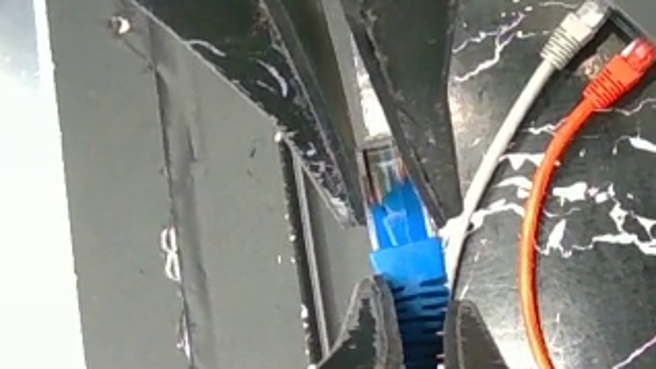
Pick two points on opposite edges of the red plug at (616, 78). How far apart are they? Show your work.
Actual size ≈ 3.5 cm
Opposite edges: (592, 103), (652, 43)
Apparent size = √((652 − 592)² + (103 − 43)²) = 85 px
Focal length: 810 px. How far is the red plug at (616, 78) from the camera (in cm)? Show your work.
Distance = focal length × actual size ÷ apparent size = 810 × 3.5 ÷ 85 = 33.4 cm
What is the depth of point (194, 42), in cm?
10.3
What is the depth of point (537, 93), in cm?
35.5
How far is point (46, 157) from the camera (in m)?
0.418
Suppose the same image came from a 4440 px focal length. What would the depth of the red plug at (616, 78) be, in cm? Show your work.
Distance = focal length × actual size ÷ apparent size = 4440 × 3.5 ÷ 85 = 182.8 cm
